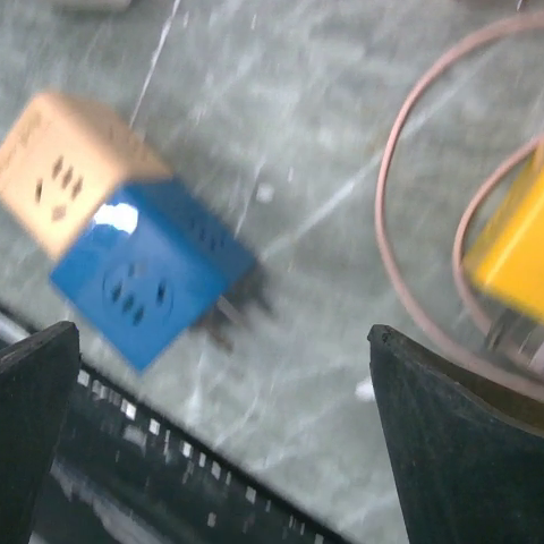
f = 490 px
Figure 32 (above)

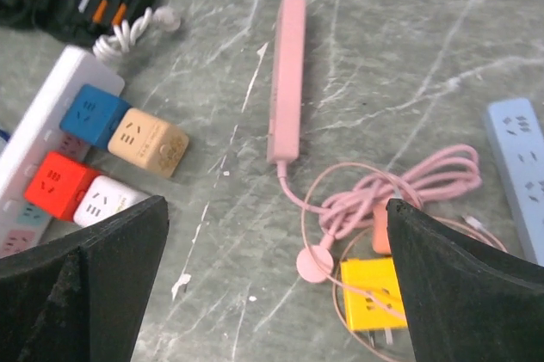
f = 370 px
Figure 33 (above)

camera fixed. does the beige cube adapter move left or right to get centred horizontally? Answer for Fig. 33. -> right
